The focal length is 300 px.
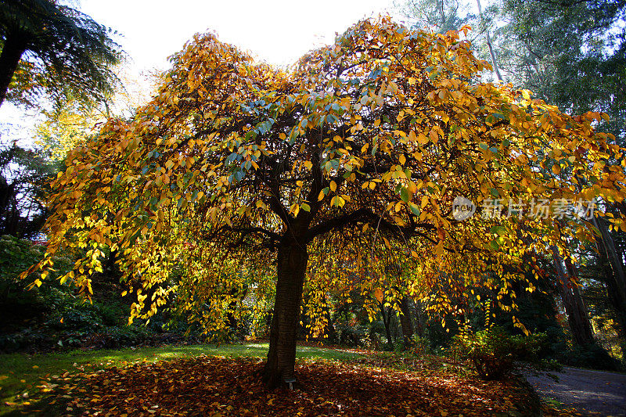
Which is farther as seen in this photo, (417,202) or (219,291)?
(219,291)

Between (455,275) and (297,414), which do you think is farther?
(455,275)

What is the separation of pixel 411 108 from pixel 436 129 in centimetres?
91

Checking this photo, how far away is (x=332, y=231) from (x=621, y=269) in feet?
43.7

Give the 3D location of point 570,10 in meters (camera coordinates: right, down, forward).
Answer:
(8.25, -6.34, 9.55)

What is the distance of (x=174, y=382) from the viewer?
13.7 feet

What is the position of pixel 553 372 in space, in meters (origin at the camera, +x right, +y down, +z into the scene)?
(6.77, 4.62, 8.40)

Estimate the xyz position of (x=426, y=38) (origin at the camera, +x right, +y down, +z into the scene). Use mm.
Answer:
(1238, -1860, 3270)

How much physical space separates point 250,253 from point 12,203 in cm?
1101

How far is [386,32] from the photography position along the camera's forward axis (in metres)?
3.58

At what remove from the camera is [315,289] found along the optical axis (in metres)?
6.15

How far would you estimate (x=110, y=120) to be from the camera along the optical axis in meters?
2.99

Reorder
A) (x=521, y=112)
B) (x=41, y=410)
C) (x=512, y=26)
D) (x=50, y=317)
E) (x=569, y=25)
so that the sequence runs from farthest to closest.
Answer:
1. (x=512, y=26)
2. (x=569, y=25)
3. (x=50, y=317)
4. (x=41, y=410)
5. (x=521, y=112)

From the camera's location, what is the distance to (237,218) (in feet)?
12.9

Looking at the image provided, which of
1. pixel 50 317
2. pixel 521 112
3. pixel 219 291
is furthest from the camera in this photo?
pixel 50 317

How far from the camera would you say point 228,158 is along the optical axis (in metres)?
2.31

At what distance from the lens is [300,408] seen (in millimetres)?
3400

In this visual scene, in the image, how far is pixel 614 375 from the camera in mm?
8102

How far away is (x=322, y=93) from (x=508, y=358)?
18.1 feet

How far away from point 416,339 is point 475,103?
14750 millimetres

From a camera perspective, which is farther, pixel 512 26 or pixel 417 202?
pixel 512 26

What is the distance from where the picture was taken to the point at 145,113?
126 inches

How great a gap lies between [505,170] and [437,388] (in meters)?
3.68
